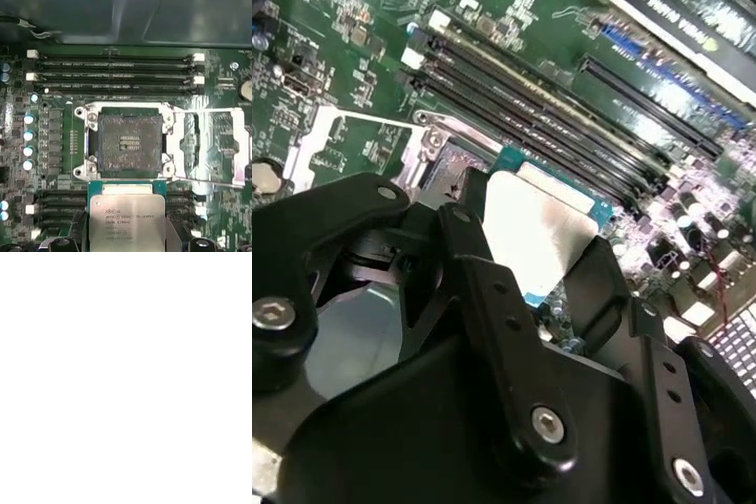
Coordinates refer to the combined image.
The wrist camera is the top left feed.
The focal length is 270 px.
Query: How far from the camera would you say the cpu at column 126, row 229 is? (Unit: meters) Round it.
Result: 0.15 m.
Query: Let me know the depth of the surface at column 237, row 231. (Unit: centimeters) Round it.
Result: 26 cm.
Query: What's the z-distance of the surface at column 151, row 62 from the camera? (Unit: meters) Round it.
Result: 0.25 m.
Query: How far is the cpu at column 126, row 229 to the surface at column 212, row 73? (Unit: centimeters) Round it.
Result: 17 cm.
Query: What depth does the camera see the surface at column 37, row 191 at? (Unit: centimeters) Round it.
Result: 24 cm.
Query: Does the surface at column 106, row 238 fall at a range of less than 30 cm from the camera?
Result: Yes.
